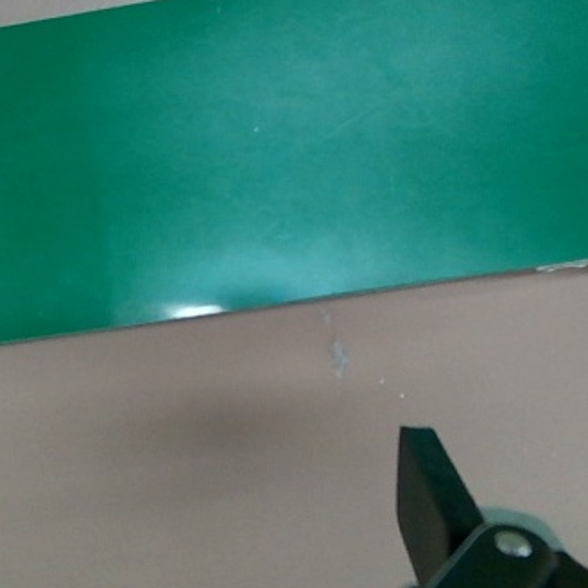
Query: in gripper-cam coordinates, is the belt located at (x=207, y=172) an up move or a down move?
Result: I'd say up.
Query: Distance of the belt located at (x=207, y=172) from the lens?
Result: It's about 12.7 inches away.
